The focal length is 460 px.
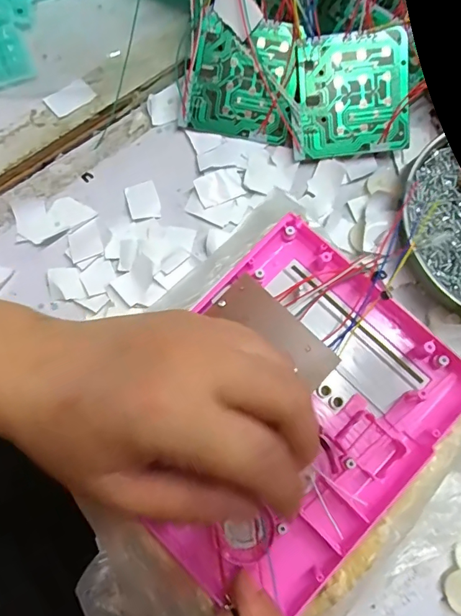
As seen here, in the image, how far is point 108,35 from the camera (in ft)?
1.055

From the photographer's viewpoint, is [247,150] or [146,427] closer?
[146,427]

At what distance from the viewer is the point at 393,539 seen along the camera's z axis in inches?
8.39

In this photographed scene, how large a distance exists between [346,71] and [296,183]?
0.244 feet

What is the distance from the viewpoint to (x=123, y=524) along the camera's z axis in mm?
221

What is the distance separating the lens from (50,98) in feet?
1.014

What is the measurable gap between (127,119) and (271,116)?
0.100 metres

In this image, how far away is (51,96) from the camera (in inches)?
12.19

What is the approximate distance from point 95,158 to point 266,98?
0.123 m

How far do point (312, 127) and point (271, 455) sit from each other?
22.3cm

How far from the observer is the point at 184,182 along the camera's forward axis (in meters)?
0.307

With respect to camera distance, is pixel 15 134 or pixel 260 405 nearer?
pixel 260 405

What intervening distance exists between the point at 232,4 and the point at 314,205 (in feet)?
0.443

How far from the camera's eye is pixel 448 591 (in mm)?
238

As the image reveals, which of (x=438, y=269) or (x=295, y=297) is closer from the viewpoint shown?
(x=295, y=297)

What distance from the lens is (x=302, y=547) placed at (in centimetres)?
22.1

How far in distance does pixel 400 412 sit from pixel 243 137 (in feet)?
0.665

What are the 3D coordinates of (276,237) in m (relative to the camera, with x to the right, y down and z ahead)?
(0.025, -0.038, 0.250)

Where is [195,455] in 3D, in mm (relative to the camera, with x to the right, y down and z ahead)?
(-12, 50, 157)

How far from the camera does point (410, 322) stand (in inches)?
9.44

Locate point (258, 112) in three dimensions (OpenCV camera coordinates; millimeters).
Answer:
(19, -132, 309)

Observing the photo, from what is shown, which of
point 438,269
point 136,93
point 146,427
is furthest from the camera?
point 136,93

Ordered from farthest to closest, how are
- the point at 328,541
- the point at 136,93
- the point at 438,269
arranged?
the point at 136,93, the point at 438,269, the point at 328,541
